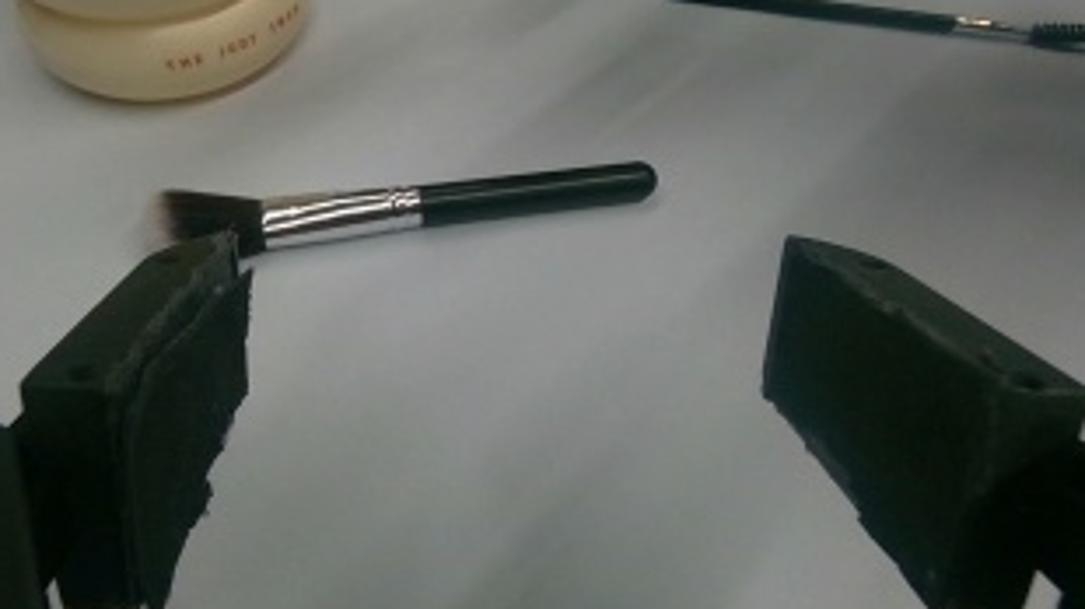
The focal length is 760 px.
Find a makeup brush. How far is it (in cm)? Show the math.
Position in the image: (334, 215)
Edges: (163, 225), (648, 195)
Size in the image = √((648 − 163)² + (225 − 195)²) = 486 px
Physical size ≈ 14.5 cm
Depth = focal length × physical size ÷ size in the image = 760 × 14.5 ÷ 486 = 22.7 cm
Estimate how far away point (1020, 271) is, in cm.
22.7
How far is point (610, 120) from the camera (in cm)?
26.6
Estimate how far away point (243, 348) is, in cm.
9.7
